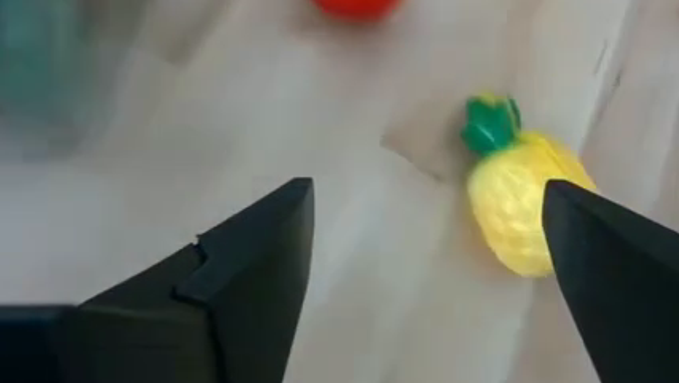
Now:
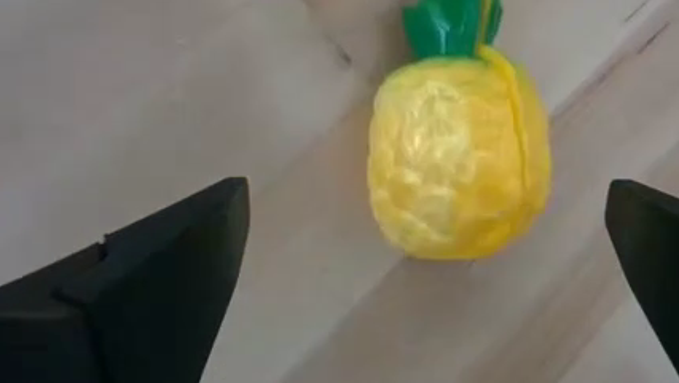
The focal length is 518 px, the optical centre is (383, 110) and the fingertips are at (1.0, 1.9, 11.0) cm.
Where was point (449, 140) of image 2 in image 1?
[528, 194]
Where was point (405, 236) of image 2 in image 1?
[532, 265]
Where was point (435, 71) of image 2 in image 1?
[499, 158]
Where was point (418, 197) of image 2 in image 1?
[527, 235]
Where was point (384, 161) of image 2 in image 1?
[495, 225]
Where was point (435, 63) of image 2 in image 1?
[496, 154]
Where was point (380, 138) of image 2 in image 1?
[485, 213]
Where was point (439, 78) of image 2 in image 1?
[504, 162]
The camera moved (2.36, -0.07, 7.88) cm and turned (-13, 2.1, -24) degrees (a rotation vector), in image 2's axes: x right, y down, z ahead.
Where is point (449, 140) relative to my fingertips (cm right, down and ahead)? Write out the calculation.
Match in image 1: (528, 194)
Lens distortion: small
Without the rotation = (528, 194) rotated by (13, -2.1, 24) degrees = (484, 125)
Disparity in x = 484 - 449 = 35 px
Pixels from centre = 484 - 383 = 101 px
Depth = (focal length * move right - pixels from centre * move ahead) / disparity = (518 * 2.36 - 101 * 7.88) / 35 = (1222.48 - 795.88) / 35 = 426.6 / 35 = 12.2 cm
Right of the camera = (x - centre x) * depth / focal length = (449 - 383) * 12.2 / 518 = 1.6 cm
Down from the camera = (y - centre y) * depth / focal length = (140 - 110) * 12.2 / 518 = 0.7 cm
Offset = (right, down, depth) - fingertips = (1.6, 0.7, 12.2) - (1.0, 1.9, 11.0) = (0.6, -1.2, 1.2) cm
Is that point where the fingertips would close? maybe
